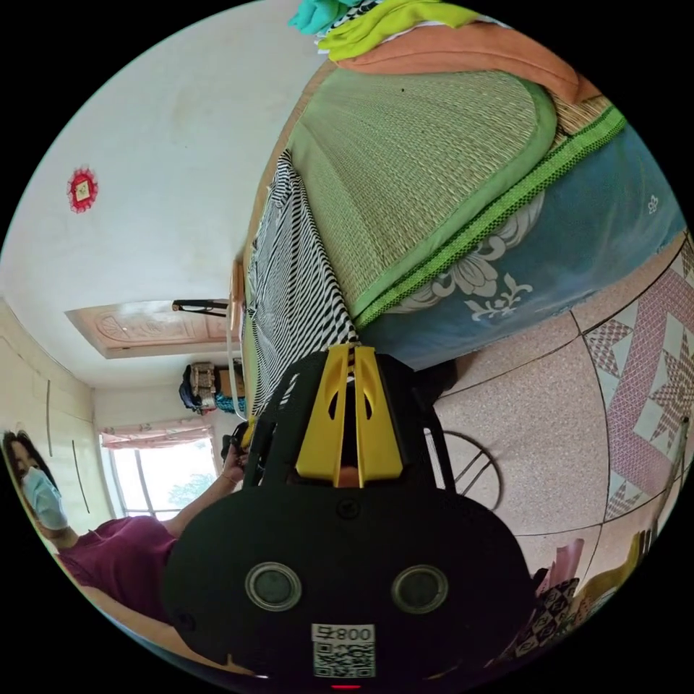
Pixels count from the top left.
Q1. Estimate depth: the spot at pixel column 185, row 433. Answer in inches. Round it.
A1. 108 inches

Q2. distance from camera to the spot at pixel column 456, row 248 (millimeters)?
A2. 133 millimeters

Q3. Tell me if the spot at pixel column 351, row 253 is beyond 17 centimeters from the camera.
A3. Yes

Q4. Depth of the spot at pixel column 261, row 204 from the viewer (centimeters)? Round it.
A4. 86 centimeters

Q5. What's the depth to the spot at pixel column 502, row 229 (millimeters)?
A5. 106 millimeters

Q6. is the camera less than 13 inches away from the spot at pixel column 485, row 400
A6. No

